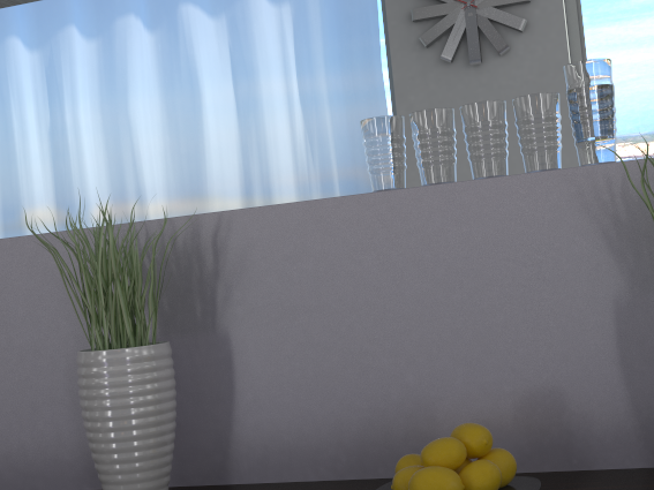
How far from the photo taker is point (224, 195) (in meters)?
4.82

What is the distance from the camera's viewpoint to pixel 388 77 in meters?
4.82

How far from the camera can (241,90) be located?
4.77m

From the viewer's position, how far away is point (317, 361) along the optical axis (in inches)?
64.0

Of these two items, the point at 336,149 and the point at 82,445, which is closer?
the point at 82,445

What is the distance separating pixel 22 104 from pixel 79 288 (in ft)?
12.7

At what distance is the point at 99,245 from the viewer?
1.53m

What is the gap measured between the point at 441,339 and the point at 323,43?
11.0ft

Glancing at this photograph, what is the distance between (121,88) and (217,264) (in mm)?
3505

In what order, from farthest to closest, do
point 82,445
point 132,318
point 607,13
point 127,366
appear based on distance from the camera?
point 607,13
point 82,445
point 132,318
point 127,366

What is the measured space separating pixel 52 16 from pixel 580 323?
13.6 feet

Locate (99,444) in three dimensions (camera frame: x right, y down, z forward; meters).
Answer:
(-0.34, 0.30, 1.52)

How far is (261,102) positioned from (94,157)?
884 millimetres

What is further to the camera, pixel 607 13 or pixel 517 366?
pixel 607 13

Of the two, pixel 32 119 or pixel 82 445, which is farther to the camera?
pixel 32 119

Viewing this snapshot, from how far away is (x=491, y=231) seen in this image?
1.55 m

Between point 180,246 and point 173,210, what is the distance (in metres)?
3.20

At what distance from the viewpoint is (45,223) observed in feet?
16.6

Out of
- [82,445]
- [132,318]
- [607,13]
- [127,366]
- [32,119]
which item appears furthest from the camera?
[32,119]

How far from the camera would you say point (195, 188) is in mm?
4858

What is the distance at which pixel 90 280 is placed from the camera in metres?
1.55

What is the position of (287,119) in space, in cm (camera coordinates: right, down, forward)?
(-18, -58, 470)

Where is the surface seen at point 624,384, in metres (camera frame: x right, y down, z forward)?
(0.43, 0.20, 1.50)
